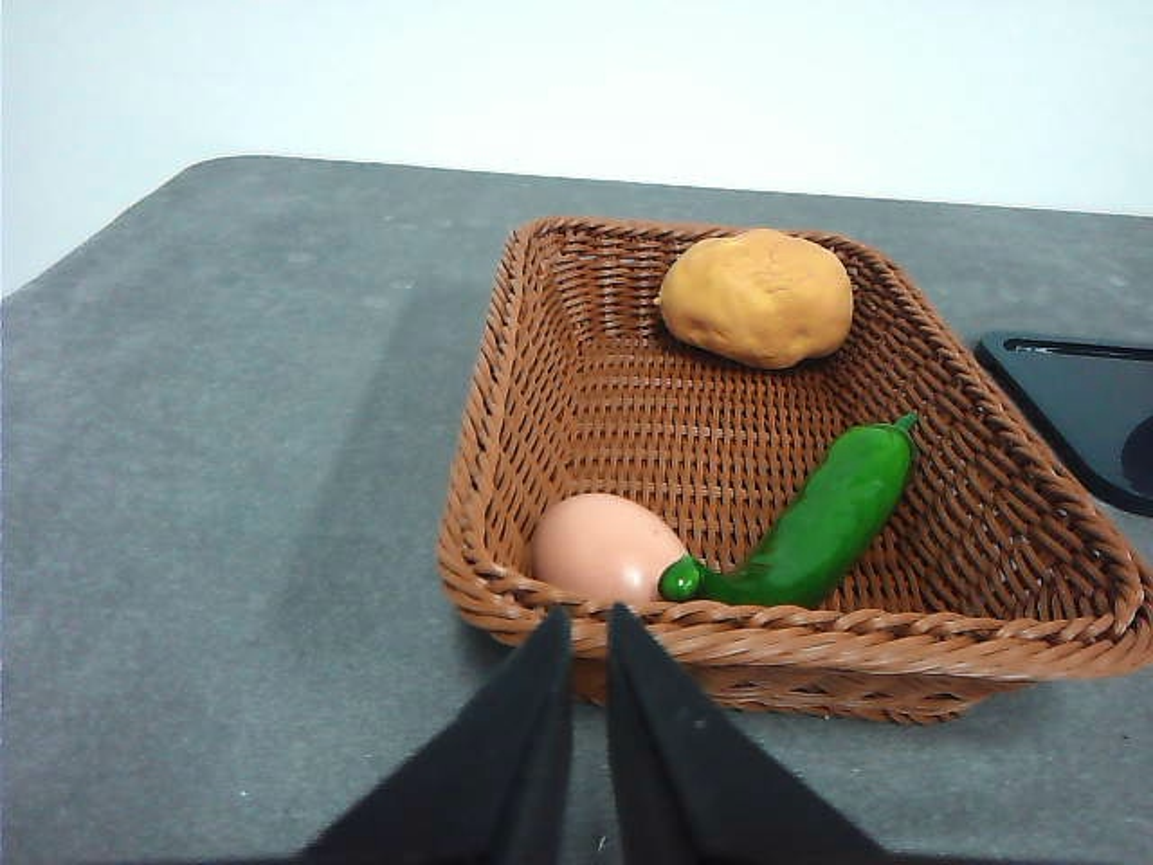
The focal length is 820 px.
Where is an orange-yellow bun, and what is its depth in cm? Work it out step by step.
Pixel: (757, 298)
Opposite edges: (671, 265), (849, 328)
Size in the image = sqrt((849 - 671)**2 + (328 - 265)**2) = 189 px
Actual size ~ 9.2 cm
Distance = focal length * actual size / size in the image = 820 * 9.2 / 189 = 39.9 cm
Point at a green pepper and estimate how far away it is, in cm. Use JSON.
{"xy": [820, 514], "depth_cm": 28.1}
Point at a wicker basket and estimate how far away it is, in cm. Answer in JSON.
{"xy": [541, 397], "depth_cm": 33.4}
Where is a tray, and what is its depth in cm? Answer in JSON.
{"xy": [1083, 408], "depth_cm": 43.0}
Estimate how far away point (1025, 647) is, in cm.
20.2
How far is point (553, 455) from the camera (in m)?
0.327
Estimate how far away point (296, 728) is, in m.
0.239
